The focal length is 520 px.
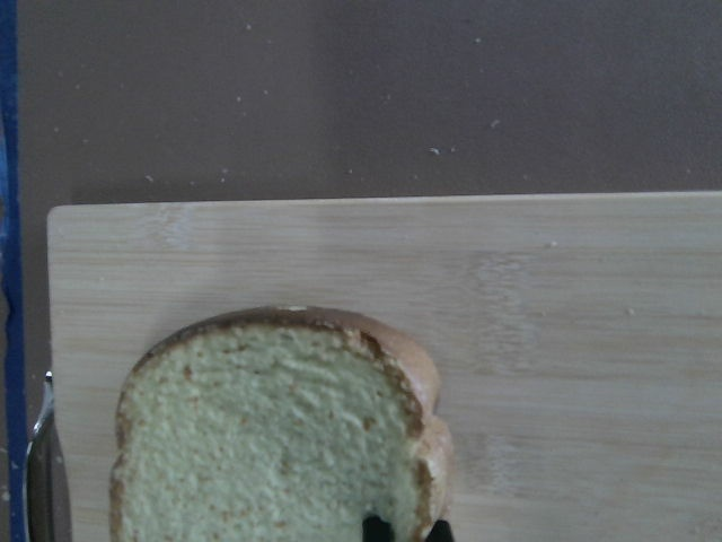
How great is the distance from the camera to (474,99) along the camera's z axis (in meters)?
0.174

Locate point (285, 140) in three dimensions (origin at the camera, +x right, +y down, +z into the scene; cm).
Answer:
(-2.8, -4.6, 18.8)

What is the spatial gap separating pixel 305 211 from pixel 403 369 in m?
0.063

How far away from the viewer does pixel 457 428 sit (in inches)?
6.44

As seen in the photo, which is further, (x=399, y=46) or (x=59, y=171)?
(x=59, y=171)

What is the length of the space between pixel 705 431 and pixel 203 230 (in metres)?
0.168

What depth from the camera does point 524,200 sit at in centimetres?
15.9

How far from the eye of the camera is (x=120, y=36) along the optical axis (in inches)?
7.84

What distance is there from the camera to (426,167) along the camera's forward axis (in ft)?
0.585

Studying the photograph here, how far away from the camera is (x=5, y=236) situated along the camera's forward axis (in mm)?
213

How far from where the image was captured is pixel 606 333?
0.507 ft

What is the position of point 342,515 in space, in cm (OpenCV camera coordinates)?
(-0.5, 6.7, 14.3)

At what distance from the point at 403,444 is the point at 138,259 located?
113mm

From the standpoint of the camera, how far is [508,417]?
161 millimetres

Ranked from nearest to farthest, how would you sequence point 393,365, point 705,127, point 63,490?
point 393,365 → point 705,127 → point 63,490

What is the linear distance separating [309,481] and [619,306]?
0.337ft

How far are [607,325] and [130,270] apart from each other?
15.9 centimetres

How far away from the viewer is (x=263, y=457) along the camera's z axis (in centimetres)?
14.7

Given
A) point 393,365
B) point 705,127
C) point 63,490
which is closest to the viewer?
point 393,365

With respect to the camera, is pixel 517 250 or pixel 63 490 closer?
pixel 517 250

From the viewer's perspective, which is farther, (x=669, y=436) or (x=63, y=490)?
(x=63, y=490)

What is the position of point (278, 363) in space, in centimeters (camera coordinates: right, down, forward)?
(-2.4, 2.6, 14.6)
